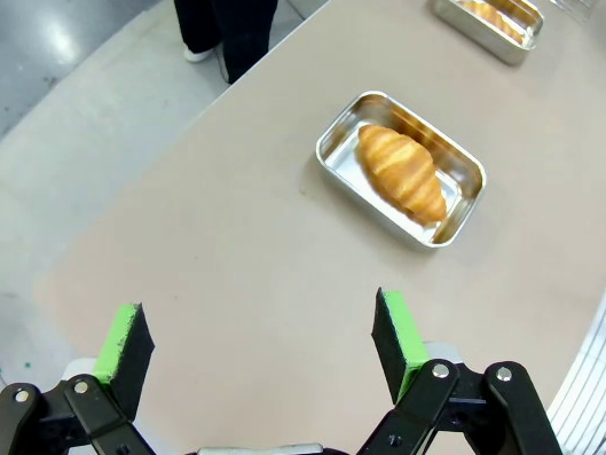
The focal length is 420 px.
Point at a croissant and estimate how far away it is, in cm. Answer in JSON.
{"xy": [398, 163], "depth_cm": 45.7}
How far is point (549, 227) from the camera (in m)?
0.460
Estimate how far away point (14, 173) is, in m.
1.549
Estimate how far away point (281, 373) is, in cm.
41.5
